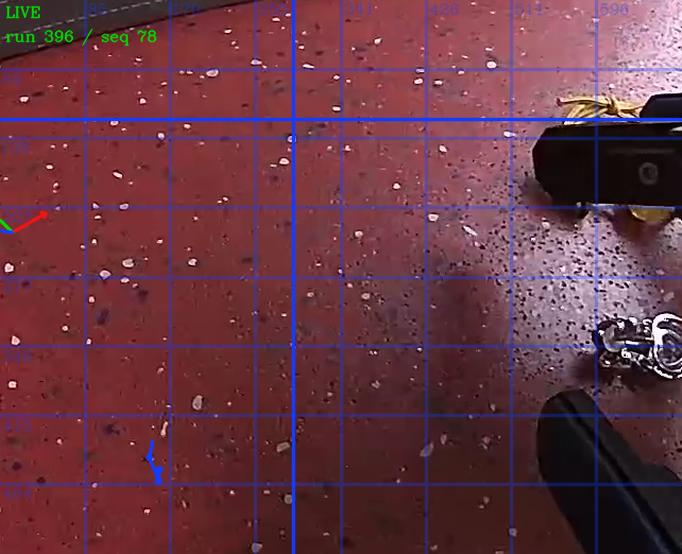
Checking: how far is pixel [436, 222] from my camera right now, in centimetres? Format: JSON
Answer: {"value_cm": 18.5}
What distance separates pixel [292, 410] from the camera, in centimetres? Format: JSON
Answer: {"value_cm": 15.3}
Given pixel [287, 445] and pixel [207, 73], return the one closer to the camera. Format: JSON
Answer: {"value": "pixel [287, 445]"}
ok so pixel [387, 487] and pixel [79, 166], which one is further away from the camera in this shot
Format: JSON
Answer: {"value": "pixel [79, 166]"}
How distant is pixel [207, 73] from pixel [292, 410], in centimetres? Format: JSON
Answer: {"value_cm": 11.6}
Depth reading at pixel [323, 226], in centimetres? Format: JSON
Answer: {"value_cm": 18.0}
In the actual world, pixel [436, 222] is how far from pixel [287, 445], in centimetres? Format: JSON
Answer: {"value_cm": 7.6}
